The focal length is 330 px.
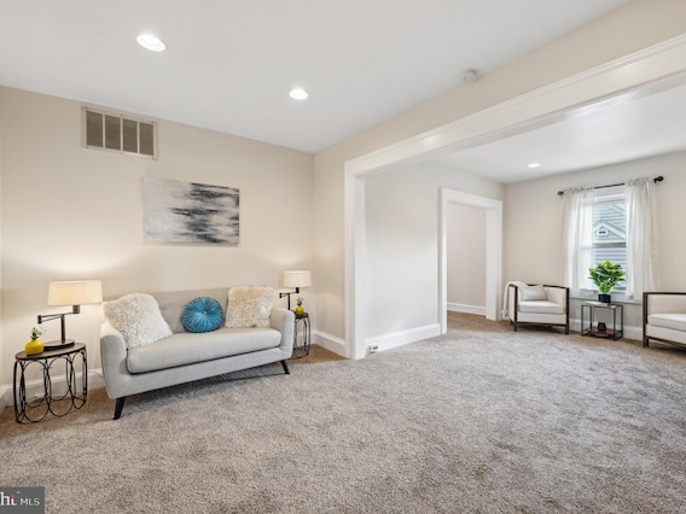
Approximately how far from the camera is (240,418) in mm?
2497

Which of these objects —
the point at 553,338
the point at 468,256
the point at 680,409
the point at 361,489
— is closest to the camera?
the point at 361,489

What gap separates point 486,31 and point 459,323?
4706mm

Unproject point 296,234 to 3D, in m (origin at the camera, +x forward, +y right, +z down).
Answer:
(4.40, -0.62, -0.30)

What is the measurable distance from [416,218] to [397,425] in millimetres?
3008

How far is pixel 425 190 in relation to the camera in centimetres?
487

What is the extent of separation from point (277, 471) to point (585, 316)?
565 cm

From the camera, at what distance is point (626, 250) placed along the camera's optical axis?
197 inches

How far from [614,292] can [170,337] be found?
6110 mm

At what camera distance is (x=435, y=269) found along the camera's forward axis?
4967 mm

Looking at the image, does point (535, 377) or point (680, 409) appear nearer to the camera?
point (680, 409)

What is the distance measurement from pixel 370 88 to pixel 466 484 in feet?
9.51

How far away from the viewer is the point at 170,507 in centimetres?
161

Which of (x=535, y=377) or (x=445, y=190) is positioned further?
(x=445, y=190)

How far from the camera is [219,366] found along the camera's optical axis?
2.97 meters

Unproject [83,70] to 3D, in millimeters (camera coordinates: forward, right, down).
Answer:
(2566, -1987, -1434)

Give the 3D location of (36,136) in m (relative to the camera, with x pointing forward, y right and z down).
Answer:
(2.88, -2.63, -1.04)

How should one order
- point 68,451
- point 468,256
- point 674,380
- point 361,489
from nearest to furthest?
point 361,489 < point 68,451 < point 674,380 < point 468,256

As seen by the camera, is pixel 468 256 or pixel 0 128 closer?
pixel 0 128

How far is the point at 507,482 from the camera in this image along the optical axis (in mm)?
1748

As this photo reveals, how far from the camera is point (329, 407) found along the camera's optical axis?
2.66m

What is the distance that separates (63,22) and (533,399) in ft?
14.1

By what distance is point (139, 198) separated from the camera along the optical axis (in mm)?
3334
